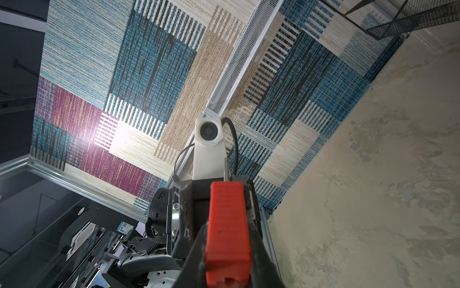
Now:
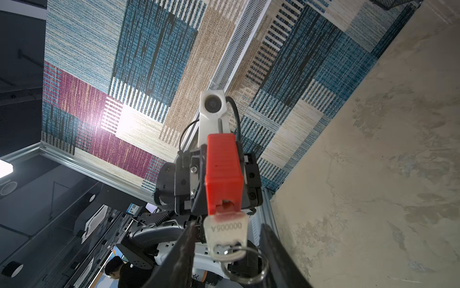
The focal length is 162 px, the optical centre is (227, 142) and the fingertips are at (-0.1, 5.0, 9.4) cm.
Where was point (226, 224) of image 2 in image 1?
out of view
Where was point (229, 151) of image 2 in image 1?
[235, 209]
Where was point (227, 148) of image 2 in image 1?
[233, 204]
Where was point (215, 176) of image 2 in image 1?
[217, 250]
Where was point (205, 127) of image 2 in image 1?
[201, 154]
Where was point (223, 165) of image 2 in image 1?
[228, 231]
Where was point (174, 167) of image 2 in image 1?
[167, 194]
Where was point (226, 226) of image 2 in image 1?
out of view
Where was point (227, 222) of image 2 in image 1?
out of view
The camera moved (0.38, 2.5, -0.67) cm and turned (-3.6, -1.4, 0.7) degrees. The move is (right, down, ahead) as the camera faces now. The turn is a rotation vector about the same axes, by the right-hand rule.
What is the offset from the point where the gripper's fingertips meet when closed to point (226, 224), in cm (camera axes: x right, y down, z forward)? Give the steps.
Same point in image 1: out of view, so can't triangulate
Estimated depth ≈ 8.6 cm
Right of the camera ≈ -0.1 cm
Down from the camera ≈ 4.1 cm
From the fingertips = (right, down, depth) − fingertips = (-0.1, 4.1, 8.6) − (-0.1, 5.0, 9.4) = (0.0, -0.9, -0.8) cm
Would the fingertips close on that exact spot? maybe
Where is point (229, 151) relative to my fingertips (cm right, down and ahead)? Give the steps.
Same point in image 1: (235, 209)
Lens distortion: small
Without the rotation = (235, 209) rotated by (3.6, 1.4, -0.7) degrees = (239, 197)
Disparity in y = 197 − 151 = 46 px
Pixels from centre = 197 − 142 = 55 px
Depth = (focal length × move down − pixels from centre × move ahead) ÷ disparity = (162 × 2.5 − 55 × (-0.67)) ÷ 46 = (405 − (-36.85)) ÷ 46 = 441.85 ÷ 46 = 9.6 cm
Right of the camera = (x − centre x) × depth ÷ focal length = (229 − 227) × 9.6 ÷ 162 = 0.1 cm
Down from the camera = (y − centre y) × depth ÷ focal length = (151 − 142) × 9.6 ÷ 162 = 0.5 cm
From the fingertips = (right, down, depth) − fingertips = (0.1, 0.5, 9.6) − (-0.1, 5.0, 9.4) = (0.2, -4.5, 0.2) cm
Would the fingertips close on that exact spot? no
